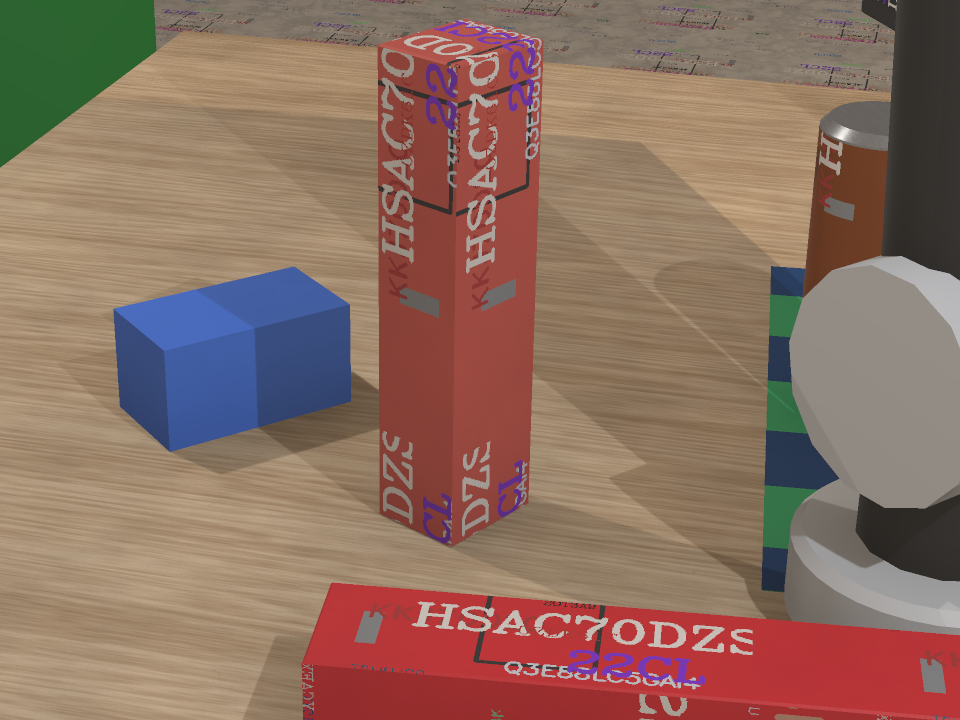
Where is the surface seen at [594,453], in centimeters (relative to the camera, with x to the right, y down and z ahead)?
(4.8, 3.9, 82.9)

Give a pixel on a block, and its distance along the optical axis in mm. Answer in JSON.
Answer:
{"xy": [232, 357], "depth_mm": 823}

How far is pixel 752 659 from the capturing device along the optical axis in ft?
2.062

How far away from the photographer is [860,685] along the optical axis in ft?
2.023

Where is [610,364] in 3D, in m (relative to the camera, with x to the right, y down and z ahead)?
(0.060, 0.002, 0.907)

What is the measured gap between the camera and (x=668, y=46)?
3.526 meters

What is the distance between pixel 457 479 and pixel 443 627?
113mm

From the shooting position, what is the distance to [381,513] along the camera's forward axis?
0.778 m

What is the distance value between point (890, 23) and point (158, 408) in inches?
19.50

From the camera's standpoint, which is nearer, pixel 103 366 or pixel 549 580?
pixel 549 580

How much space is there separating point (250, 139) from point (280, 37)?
7.902ft

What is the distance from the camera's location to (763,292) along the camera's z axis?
98.4 centimetres

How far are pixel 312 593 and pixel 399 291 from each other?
0.116 metres

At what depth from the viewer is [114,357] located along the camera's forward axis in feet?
2.964

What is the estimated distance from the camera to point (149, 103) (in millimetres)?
1233

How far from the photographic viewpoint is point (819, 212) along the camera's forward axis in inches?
32.32

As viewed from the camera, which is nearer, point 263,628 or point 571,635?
point 571,635

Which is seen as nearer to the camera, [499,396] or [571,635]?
[571,635]
